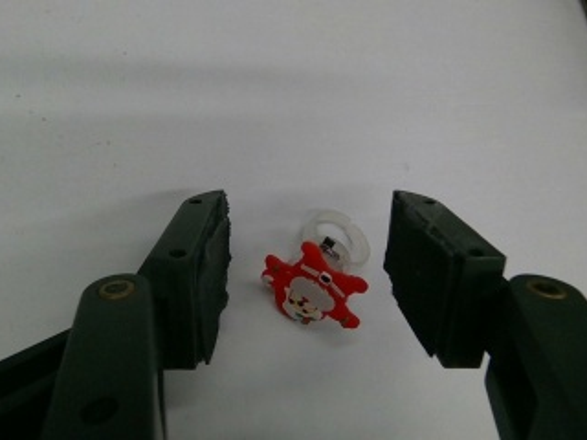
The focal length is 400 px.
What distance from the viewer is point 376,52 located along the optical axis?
0.154 metres

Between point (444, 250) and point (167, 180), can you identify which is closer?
point (444, 250)

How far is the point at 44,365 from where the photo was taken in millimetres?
62

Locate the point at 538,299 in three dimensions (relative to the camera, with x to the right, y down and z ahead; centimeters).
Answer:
(4.0, 1.3, 6.7)

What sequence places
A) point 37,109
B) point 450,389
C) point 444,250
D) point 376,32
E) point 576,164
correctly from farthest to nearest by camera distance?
point 576,164 → point 376,32 → point 450,389 → point 37,109 → point 444,250

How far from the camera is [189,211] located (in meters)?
0.087

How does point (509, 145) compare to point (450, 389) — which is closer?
point (450, 389)

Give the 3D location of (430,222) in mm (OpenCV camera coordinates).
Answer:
(29, 1, 85)

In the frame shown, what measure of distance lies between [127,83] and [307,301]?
0.081m

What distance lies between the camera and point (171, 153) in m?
0.114

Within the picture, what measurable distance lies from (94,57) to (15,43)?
0.78 inches

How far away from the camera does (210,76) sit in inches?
4.92

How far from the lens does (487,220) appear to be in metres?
0.152

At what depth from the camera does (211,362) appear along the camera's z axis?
4.09 inches

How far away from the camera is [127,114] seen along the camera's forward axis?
112mm

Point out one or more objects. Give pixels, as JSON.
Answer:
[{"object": "red Santa ring", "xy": [316, 290]}]

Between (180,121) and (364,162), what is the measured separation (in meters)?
0.062

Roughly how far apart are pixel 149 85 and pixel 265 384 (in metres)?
0.092
